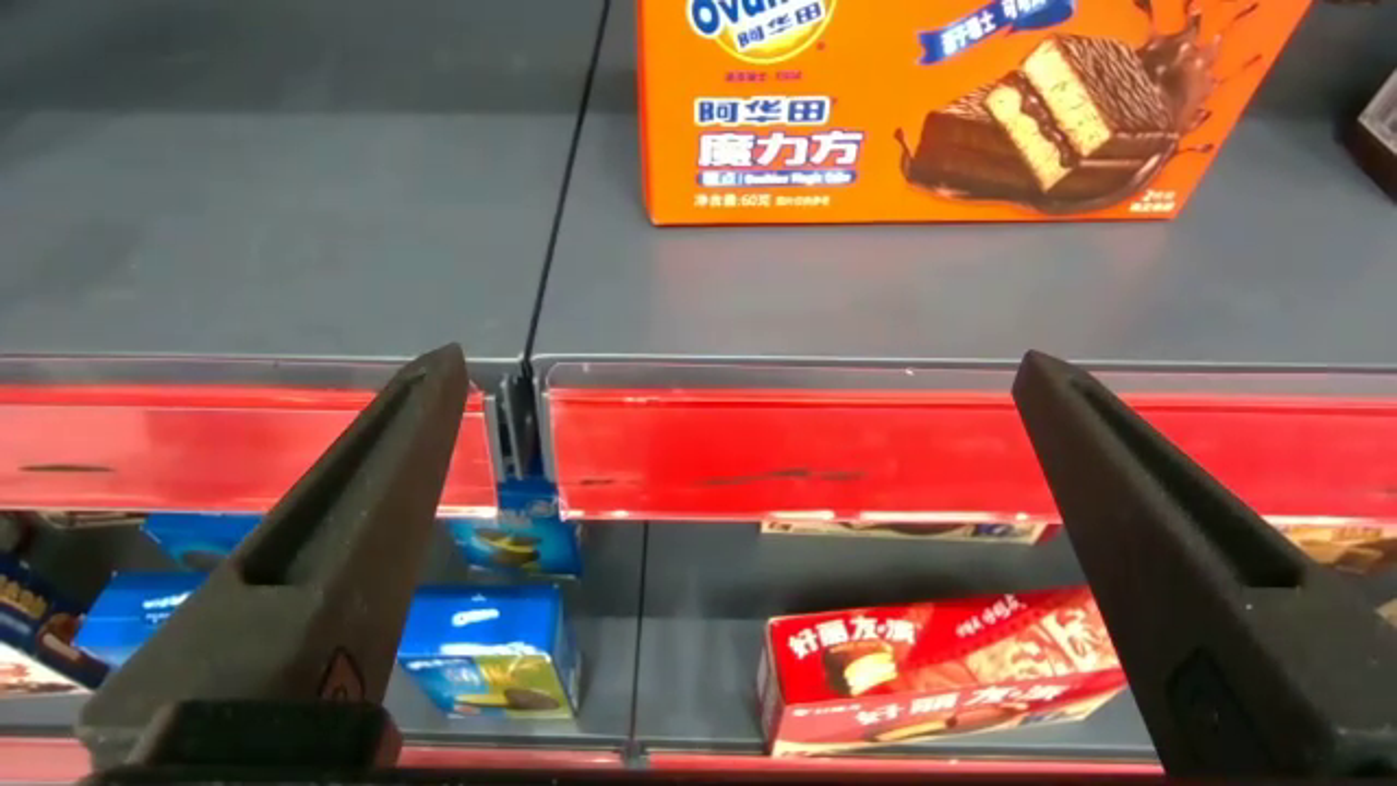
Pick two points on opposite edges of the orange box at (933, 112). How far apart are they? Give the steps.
Actual size: about 17.6 cm
Edges: (642, 112), (1240, 112)
Size in the image = 1240 - 642 = 598 px
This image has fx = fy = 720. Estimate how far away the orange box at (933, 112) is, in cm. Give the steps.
Depth = focal length * actual size / size in the image = 720 * 17.6 / 598 = 21.2 cm
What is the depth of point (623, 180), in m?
0.26
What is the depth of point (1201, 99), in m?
0.21
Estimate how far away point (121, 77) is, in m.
0.30
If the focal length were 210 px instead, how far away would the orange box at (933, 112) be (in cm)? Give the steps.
Depth = focal length * actual size / size in the image = 210 * 17.6 / 598 = 6.2 cm
